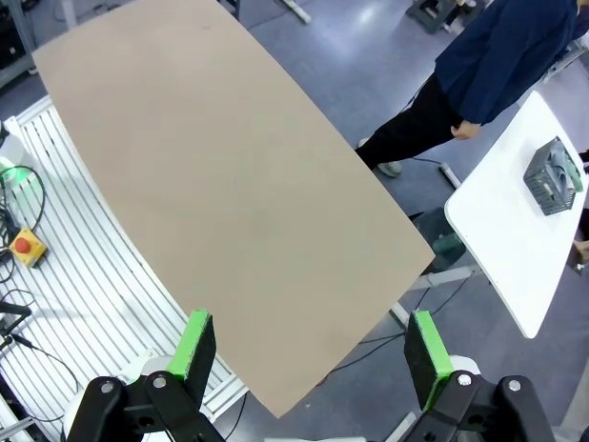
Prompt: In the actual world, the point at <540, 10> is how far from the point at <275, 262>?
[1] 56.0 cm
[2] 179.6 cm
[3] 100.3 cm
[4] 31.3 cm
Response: 3

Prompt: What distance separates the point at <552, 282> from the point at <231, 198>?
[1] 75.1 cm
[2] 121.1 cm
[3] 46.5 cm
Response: 2

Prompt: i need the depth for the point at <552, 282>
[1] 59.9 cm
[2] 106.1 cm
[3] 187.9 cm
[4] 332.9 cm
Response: 2

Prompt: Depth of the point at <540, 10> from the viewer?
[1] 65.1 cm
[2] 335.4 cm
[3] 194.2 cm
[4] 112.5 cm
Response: 1

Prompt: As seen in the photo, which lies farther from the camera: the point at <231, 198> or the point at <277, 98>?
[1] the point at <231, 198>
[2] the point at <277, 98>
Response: 2

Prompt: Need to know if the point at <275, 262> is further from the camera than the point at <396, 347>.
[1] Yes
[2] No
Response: 2

